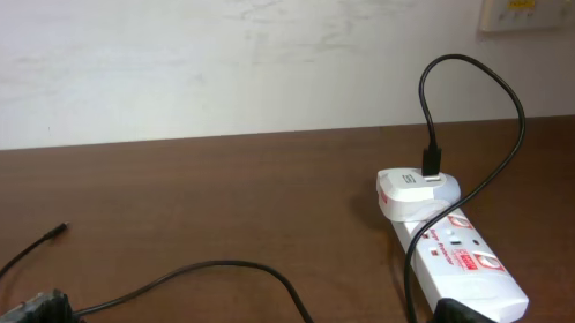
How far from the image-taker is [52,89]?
57.3 centimetres

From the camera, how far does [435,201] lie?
35.7cm

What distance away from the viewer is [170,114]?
608mm

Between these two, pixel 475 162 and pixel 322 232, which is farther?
pixel 475 162

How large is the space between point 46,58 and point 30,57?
0.082ft

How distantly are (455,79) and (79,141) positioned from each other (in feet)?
2.057

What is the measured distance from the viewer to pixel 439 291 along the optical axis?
0.289 meters

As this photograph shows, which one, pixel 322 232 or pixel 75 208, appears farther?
pixel 75 208

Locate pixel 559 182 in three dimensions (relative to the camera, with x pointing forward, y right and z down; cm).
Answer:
(47.5, 32.4, 2.6)

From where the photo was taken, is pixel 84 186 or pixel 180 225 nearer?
pixel 180 225

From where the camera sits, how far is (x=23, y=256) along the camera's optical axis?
36.4cm

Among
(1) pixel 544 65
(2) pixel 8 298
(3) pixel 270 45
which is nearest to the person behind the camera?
(2) pixel 8 298

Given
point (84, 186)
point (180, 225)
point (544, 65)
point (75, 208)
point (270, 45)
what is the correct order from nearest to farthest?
point (180, 225), point (75, 208), point (84, 186), point (270, 45), point (544, 65)

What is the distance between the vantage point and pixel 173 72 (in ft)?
1.897

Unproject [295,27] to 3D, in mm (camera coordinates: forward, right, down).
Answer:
(564, 10, -198)

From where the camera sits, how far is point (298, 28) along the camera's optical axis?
0.565 m

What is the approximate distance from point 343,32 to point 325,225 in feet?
1.023

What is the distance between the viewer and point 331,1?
1.813 feet

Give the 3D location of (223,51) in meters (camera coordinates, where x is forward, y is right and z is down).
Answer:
(0.570, -0.098, -0.168)

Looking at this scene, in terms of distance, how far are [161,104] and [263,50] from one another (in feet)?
0.614

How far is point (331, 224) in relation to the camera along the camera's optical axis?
0.408 meters

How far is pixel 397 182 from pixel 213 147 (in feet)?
1.045

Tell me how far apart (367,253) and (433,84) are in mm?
364
